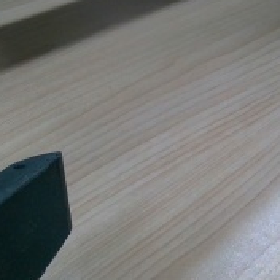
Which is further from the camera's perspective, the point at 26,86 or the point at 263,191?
the point at 26,86

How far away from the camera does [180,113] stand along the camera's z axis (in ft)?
0.51

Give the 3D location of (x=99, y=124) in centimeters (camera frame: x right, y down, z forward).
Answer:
(-1.7, -0.7, 15.7)

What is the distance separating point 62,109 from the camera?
0.17 m

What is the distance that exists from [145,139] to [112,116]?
0.075 ft

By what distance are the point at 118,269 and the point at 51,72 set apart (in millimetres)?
126

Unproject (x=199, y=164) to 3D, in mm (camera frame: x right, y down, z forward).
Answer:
(23, 9, 130)

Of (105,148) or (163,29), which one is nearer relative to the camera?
(105,148)

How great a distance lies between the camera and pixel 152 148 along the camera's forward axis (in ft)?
0.46

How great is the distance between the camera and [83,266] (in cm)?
10.8

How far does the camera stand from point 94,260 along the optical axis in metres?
0.11

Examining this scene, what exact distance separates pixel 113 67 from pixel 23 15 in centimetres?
11.2

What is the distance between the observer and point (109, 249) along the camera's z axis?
4.35 inches

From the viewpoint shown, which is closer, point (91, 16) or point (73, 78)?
point (73, 78)

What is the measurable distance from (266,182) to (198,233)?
3.2 cm

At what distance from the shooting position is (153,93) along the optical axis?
6.65 inches

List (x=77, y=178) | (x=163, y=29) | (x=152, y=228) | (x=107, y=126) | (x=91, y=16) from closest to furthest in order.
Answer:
(x=152, y=228)
(x=77, y=178)
(x=107, y=126)
(x=163, y=29)
(x=91, y=16)

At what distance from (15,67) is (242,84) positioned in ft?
0.42

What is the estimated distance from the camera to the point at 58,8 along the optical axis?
266 millimetres

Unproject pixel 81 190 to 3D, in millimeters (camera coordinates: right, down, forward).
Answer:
(-20, 18, 130)

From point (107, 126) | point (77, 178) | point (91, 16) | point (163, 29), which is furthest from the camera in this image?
point (91, 16)

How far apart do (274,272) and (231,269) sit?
1.2 centimetres

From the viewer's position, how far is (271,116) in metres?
0.14
